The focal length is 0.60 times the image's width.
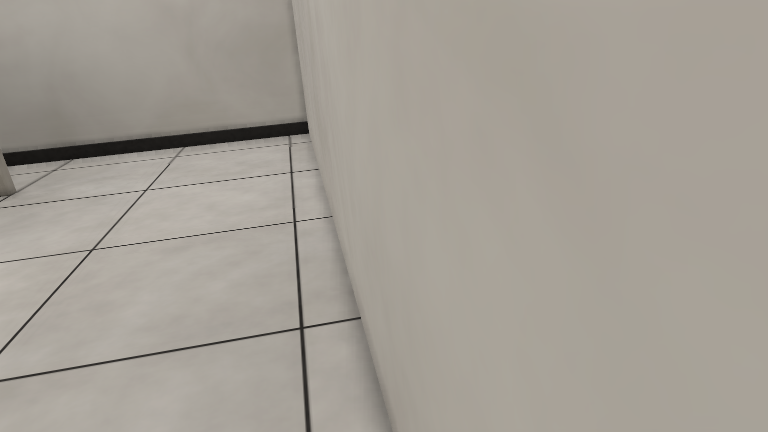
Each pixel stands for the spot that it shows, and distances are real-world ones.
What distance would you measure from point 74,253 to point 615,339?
4.355ft

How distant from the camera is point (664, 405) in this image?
0.094 m

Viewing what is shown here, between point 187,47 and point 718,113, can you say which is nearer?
point 718,113

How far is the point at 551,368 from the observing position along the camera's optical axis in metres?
0.140

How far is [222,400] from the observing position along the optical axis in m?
0.642

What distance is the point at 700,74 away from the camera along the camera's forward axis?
0.075 m

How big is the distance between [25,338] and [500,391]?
3.068ft

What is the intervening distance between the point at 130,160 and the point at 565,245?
2.297 meters

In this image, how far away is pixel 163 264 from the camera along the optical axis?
1.059m

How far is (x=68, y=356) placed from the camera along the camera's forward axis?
0.761m

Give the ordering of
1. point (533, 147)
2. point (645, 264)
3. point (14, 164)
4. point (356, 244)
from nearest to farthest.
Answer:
point (645, 264), point (533, 147), point (356, 244), point (14, 164)

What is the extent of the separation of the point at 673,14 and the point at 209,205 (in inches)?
57.59

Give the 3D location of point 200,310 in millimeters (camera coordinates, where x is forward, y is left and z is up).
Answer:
(864, 338, -174)

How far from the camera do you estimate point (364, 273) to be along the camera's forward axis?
63.9cm

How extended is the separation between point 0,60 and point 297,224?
5.789ft

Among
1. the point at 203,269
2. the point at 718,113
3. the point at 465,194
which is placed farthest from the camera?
the point at 203,269

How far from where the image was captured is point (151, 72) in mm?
2145

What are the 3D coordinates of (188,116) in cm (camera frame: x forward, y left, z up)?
(224.1, 93.4, 47.5)

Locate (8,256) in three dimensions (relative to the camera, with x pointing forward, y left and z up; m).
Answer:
(1.166, 0.933, -0.101)

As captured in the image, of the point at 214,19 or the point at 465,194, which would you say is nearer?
the point at 465,194

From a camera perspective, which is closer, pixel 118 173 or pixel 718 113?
pixel 718 113

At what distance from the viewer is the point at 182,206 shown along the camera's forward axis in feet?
4.699

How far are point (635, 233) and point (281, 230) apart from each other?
3.756ft
